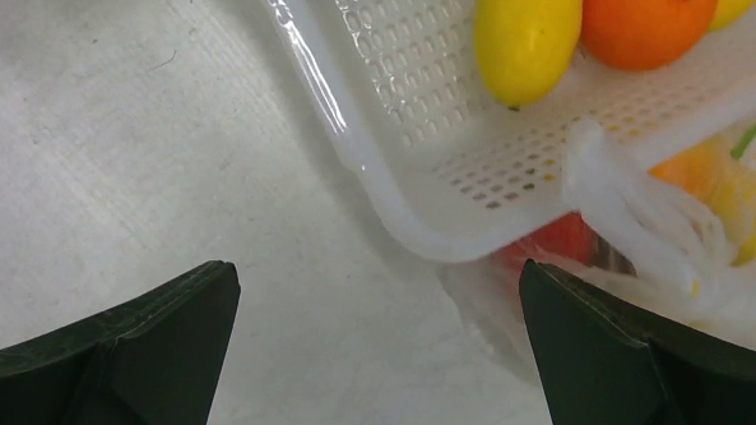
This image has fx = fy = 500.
**Question:** Work out how far left or right the orange @ [646, 0] is from the claw. In millimetres, please.
**Answer:** right: 146 millimetres

**Question:** how much to nudge the hand left or right for the yellow lemon @ [528, 0]
In millimetres, please.
**Answer:** right: 80 millimetres

**Question:** What is the remaining forward travel for the fingers to reach the yellow lemon @ [528, 0], in millimetres?
**Answer:** 163 millimetres

**Question:** Is the gripper going to be short of the orange @ [646, 0] even after moving 80 millimetres in the direction it points?
**Answer:** yes

